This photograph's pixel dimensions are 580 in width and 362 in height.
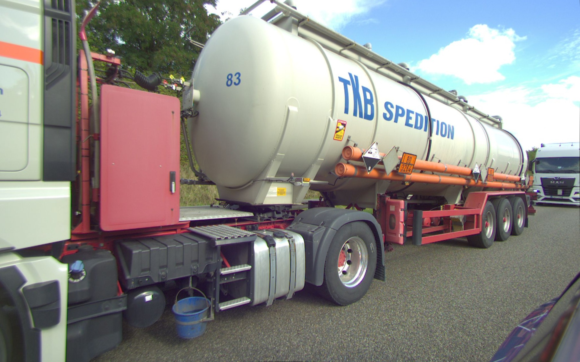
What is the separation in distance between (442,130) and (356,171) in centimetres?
274

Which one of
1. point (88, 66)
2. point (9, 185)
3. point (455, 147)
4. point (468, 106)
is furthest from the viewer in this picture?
point (468, 106)

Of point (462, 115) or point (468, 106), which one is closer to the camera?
point (462, 115)

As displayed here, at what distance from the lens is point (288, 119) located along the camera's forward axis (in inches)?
129

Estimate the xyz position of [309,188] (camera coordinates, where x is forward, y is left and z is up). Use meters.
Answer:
(4.01, -0.32, -0.14)

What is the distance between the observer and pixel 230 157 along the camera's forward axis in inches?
137

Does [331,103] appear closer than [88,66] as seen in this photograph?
No

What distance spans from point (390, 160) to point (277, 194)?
1617 millimetres

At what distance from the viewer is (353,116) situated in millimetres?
3872

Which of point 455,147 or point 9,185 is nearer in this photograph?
point 9,185

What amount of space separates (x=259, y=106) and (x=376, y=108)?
190 cm

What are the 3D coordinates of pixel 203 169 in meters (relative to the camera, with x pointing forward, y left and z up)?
(4.29, 1.18, 0.11)

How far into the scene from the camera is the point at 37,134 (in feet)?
5.79

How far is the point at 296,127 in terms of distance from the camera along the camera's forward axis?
334cm

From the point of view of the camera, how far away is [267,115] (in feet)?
10.4

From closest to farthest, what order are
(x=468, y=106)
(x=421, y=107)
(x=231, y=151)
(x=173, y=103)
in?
(x=173, y=103) → (x=231, y=151) → (x=421, y=107) → (x=468, y=106)

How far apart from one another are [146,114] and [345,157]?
238 centimetres

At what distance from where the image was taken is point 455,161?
6194 millimetres

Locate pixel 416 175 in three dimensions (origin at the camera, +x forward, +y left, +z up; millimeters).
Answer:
(4824, -2094, 36)

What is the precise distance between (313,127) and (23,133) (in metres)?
2.58

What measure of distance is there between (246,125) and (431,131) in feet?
11.9

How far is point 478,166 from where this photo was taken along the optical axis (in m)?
6.17

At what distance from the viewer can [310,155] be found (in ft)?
12.1
